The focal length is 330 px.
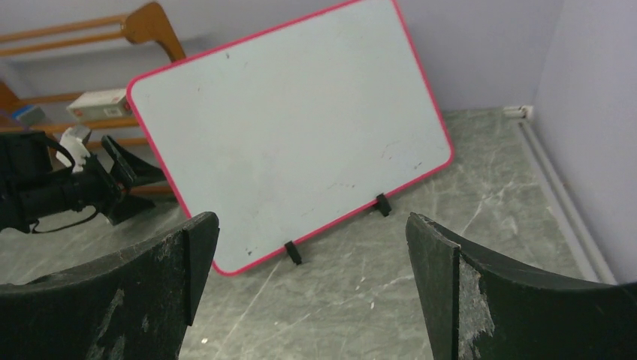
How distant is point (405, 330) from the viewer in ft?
1.288

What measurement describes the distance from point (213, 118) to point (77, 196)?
0.253 meters

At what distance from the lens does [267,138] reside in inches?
18.33

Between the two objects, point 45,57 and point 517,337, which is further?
point 45,57

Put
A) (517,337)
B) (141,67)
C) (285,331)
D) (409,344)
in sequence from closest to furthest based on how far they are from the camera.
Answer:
(517,337) → (409,344) → (285,331) → (141,67)

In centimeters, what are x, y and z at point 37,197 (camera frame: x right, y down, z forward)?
(-39.9, 2.7, 44.9)

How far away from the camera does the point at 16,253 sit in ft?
2.015

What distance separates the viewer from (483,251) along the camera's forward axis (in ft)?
0.319

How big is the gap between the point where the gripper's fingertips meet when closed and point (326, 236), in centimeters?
37.1

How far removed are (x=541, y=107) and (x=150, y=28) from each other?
2.347 ft

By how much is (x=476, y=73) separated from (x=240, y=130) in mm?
464

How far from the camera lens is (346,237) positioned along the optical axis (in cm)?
50.5

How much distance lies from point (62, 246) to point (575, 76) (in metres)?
0.934

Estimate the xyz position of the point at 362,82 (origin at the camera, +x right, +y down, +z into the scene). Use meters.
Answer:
(0.058, -0.147, 0.497)

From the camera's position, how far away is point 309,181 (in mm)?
483

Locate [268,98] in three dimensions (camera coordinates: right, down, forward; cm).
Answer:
(-8.0, -11.4, 46.4)

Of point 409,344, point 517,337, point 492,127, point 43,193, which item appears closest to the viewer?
point 517,337

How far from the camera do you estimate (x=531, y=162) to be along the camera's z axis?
0.543 m

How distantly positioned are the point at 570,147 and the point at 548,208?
126 millimetres

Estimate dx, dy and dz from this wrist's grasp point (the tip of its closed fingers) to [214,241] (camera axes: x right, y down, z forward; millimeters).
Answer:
(-45, 11, 2)

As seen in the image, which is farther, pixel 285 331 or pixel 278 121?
pixel 278 121

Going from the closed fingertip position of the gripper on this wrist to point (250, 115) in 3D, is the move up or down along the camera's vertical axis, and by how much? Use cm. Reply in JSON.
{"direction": "up", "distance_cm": 10.8}

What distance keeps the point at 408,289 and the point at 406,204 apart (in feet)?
0.479

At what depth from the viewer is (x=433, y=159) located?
1.753 ft

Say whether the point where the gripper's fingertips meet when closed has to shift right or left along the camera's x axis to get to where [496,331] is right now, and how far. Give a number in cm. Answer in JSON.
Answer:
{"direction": "right", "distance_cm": 4.5}

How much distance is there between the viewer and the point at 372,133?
506 mm
